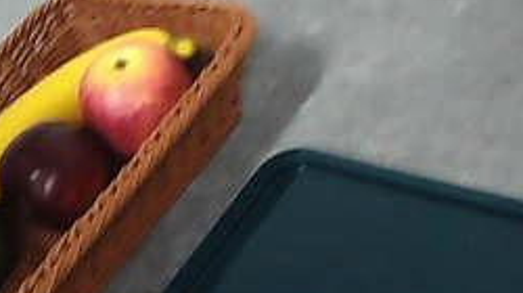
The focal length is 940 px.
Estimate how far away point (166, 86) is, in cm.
56.0
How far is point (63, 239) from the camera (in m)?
0.496
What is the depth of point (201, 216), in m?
0.572
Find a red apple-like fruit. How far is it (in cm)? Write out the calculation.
Position in the image: (132, 82)
Edges: (96, 129), (165, 45)
Size in pixels = √((165 − 96)² + (129 − 45)²) = 109 px
Real size ≈ 6.6 cm
Depth = focal length × real size ÷ size in pixels = 940 × 6.6 ÷ 109 = 56.9 cm
